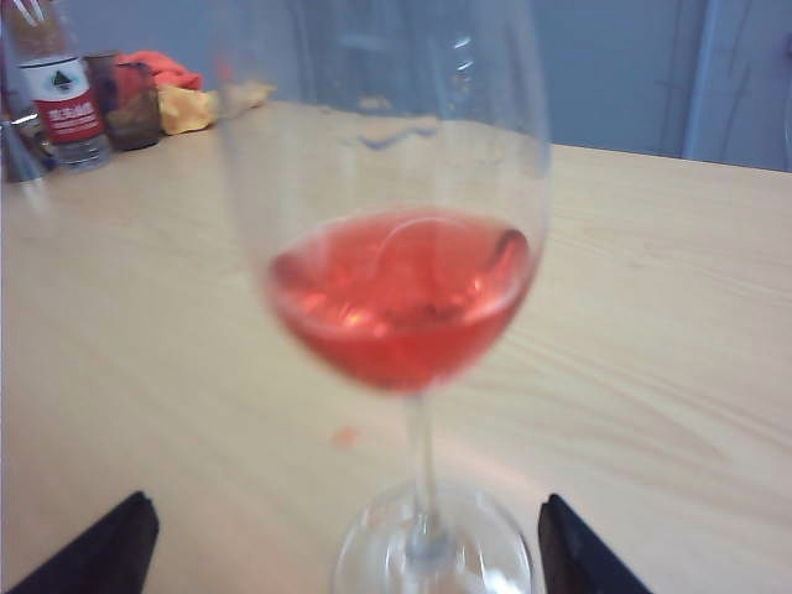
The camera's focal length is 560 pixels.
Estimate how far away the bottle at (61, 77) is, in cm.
62.8
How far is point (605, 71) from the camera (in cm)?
160.5
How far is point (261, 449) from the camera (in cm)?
27.0
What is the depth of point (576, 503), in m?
0.227
